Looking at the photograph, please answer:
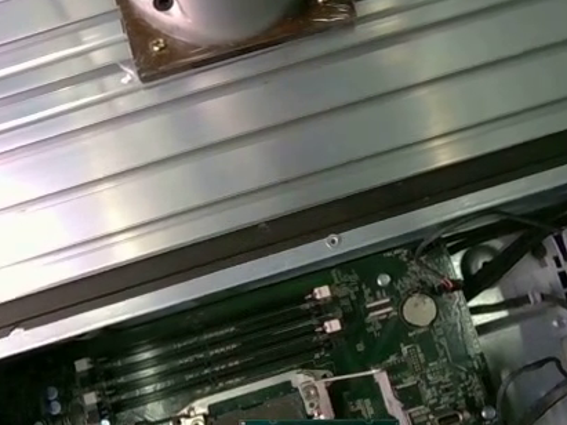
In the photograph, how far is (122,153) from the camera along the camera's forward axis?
0.380 metres

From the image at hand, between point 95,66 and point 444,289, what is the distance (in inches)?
11.06

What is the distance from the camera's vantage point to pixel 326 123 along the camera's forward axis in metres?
0.380

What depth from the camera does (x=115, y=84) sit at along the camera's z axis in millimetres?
390

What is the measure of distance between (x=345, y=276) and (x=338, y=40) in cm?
16.7

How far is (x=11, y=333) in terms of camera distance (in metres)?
0.187

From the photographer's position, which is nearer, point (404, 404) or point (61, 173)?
point (404, 404)

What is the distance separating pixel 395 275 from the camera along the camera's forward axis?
337 mm

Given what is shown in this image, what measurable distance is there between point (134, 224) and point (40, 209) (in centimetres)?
6.7

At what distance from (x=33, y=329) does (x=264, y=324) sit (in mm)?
164

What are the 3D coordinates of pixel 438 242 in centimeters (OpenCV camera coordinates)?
(9.6, 1.9, 33.9)

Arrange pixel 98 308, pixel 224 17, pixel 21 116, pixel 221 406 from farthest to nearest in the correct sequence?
1. pixel 21 116
2. pixel 224 17
3. pixel 221 406
4. pixel 98 308

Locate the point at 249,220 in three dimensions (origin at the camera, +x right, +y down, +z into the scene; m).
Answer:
(-0.023, 0.006, 0.366)

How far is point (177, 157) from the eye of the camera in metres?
0.378

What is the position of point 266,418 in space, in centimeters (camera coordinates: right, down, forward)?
(-1.0, 12.3, 31.7)

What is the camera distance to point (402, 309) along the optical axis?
330mm

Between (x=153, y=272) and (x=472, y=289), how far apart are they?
0.753 feet

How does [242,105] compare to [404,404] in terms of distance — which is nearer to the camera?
[404,404]

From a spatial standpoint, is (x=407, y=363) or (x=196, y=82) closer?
(x=407, y=363)

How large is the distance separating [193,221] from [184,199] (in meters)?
0.017

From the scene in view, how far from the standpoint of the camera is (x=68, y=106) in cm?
38.8

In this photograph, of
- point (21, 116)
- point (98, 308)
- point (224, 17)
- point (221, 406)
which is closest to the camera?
point (98, 308)

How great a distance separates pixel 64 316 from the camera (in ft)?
0.615
